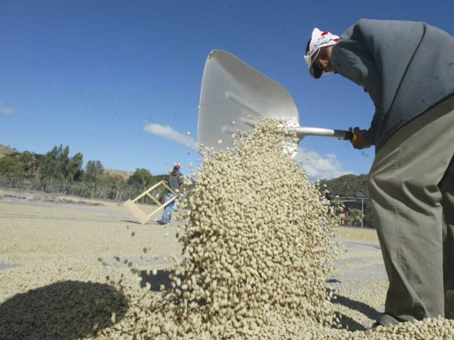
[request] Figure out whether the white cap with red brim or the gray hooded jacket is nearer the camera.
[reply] The gray hooded jacket.
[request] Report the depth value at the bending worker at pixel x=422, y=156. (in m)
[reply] 1.27 meters.
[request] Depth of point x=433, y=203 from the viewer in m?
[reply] 1.29 meters.
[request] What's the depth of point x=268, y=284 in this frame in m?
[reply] 1.34 meters.
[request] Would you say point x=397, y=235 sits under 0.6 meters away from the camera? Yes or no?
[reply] No.
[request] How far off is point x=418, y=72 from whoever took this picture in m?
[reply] 1.31 meters.
